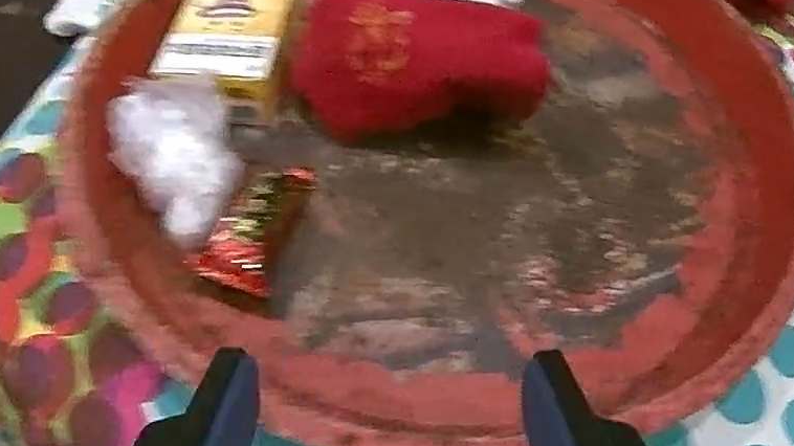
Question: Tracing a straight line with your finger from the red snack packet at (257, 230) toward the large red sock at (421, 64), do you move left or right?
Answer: right

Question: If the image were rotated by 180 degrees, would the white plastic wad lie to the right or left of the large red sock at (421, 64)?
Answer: right

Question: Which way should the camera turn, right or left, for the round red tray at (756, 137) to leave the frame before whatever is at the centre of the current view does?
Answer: left

